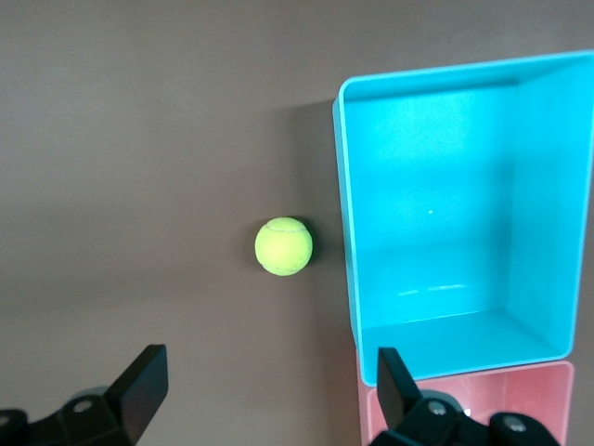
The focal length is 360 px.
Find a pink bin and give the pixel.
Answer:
[520,410]

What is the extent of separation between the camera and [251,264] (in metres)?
0.451

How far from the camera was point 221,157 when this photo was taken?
41.5 centimetres

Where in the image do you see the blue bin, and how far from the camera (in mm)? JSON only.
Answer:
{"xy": [445, 204], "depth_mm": 447}

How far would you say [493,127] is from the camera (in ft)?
1.399

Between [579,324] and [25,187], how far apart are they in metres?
0.743

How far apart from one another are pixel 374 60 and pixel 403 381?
369 mm

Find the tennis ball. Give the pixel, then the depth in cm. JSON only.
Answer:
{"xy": [284, 246], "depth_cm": 38.8}

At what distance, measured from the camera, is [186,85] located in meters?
0.393

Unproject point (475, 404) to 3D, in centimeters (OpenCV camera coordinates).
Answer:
(26.2, 26.8, 52.9)

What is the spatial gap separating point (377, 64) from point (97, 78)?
0.307m

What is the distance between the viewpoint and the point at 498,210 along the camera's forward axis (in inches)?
17.83

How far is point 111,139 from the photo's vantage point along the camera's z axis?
40.2 cm

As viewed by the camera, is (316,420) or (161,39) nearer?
(161,39)

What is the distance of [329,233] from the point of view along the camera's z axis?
448 mm

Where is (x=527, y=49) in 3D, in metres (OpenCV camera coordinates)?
(0.261, -0.200, 0.407)

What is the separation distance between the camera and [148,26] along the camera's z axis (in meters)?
0.376

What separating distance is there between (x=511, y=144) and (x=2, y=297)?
2.141 ft

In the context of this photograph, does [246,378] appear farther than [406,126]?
Yes

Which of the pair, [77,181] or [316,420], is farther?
[316,420]
